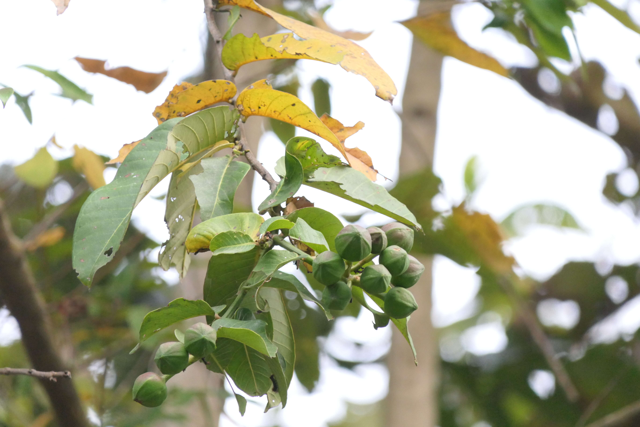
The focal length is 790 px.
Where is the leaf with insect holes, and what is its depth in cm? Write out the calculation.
Position in the image: (141, 181)
Endpoints: (73, 265), (217, 107)
Span in pixels = √((217 - 73)² + (265 - 107)²) = 214 px
Real span ≈ 15.2 cm
Depth = focal length · real span / span in pixels = 790 · 15.2 / 214 = 56.1 cm
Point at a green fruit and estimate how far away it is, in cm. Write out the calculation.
Position in the image: (353, 242)
Endpoints: (335, 242), (370, 243)
Span in pixels = √((370 - 335)² + (243 - 242)²) = 35 px
Real span ≈ 2.3 cm
Depth = focal length · real span / span in pixels = 790 · 2.3 / 35 = 51.9 cm
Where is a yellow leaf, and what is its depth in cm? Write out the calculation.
Position in the image: (276, 49)
Endpoints: (222, 50), (341, 50)
Span in pixels = 341 - 222 = 119 px
Real span ≈ 9.5 cm
Depth = focal length · real span / span in pixels = 790 · 9.5 / 119 = 63.1 cm
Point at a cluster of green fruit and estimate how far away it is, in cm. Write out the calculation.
Position in the image: (372, 273)
Endpoints: (312, 265), (424, 271)
Span in pixels = √((424 - 312)² + (271 - 265)²) = 112 px
Real span ≈ 7.5 cm
Depth = focal length · real span / span in pixels = 790 · 7.5 / 112 = 52.9 cm
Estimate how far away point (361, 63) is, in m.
0.62
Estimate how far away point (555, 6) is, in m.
0.91
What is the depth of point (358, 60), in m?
0.62
